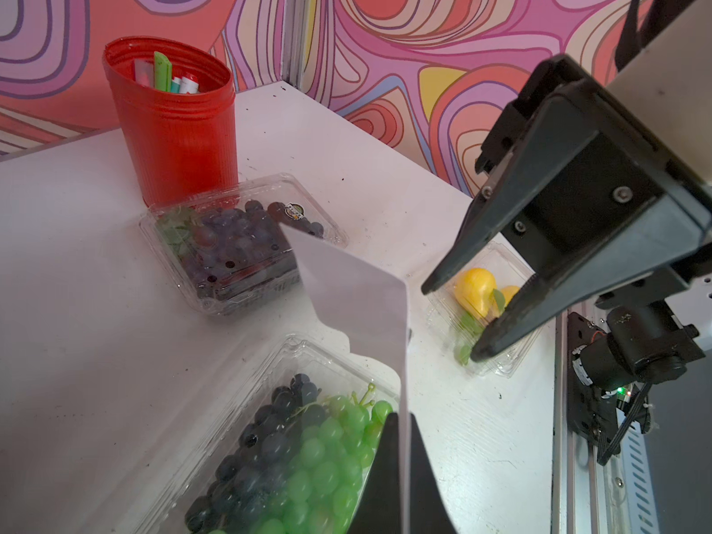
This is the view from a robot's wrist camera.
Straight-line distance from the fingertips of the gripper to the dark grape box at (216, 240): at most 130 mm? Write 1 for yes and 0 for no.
0
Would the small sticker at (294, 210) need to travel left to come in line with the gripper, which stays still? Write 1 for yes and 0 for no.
0
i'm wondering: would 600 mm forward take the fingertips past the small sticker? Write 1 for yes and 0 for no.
1
